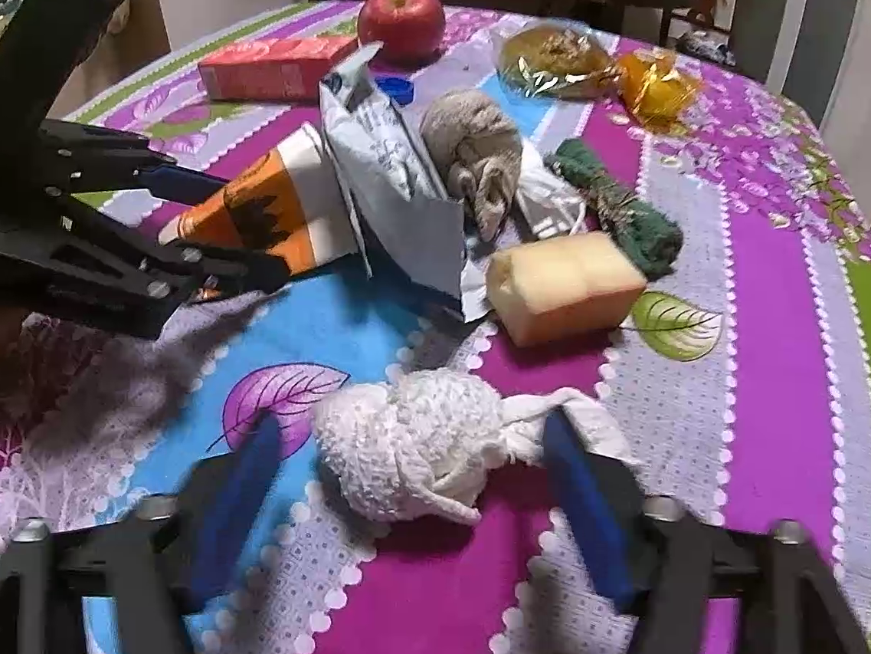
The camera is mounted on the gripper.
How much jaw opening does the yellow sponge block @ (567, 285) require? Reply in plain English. roughly 38 mm
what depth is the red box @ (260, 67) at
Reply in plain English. Roughly 330 mm.
